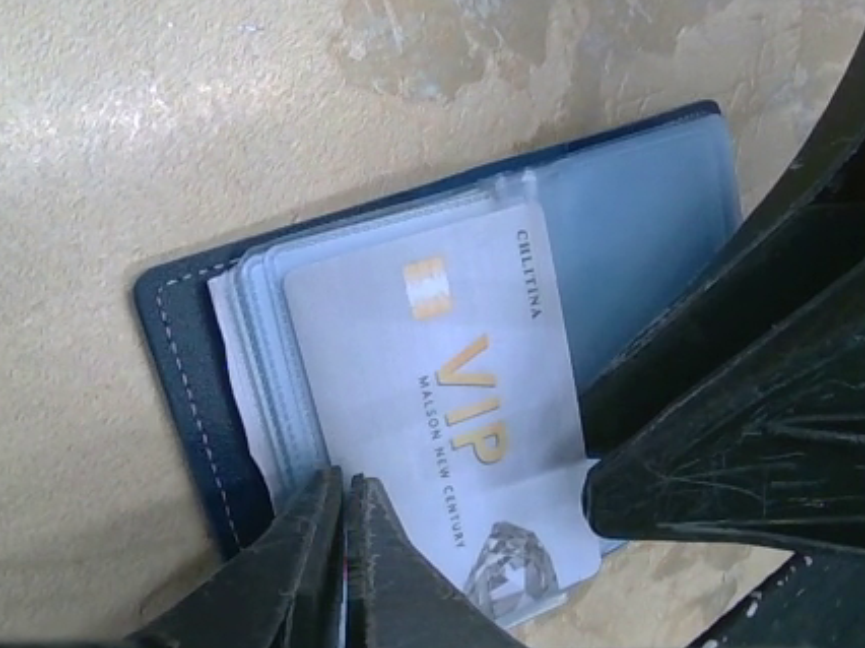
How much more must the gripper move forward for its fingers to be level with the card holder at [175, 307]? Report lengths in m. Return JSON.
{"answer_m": 0.018}
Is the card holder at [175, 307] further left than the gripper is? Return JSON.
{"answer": true}
